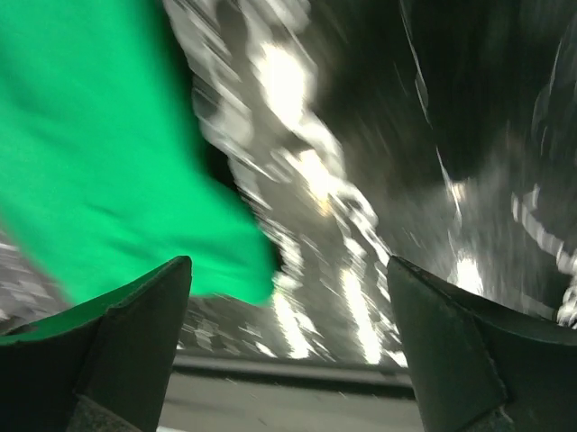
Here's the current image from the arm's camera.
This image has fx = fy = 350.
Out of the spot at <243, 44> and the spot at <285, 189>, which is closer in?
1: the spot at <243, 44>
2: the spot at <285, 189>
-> 1
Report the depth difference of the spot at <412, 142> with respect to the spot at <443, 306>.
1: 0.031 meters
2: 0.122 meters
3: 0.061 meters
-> 3
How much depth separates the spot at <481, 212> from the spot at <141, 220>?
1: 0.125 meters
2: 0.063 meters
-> 2
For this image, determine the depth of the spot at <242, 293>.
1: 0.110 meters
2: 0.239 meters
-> 2
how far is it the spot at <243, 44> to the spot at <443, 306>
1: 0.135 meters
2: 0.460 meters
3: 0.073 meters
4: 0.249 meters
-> 1
